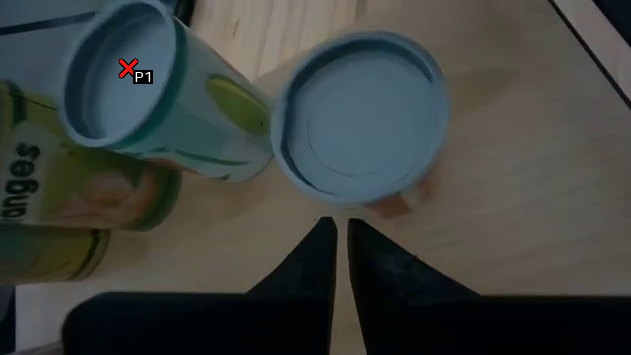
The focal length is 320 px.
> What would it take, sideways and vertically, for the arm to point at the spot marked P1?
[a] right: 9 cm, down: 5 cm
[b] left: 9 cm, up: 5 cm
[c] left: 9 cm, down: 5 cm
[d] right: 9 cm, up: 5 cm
b
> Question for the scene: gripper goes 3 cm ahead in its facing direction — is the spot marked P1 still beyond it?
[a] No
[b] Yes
b
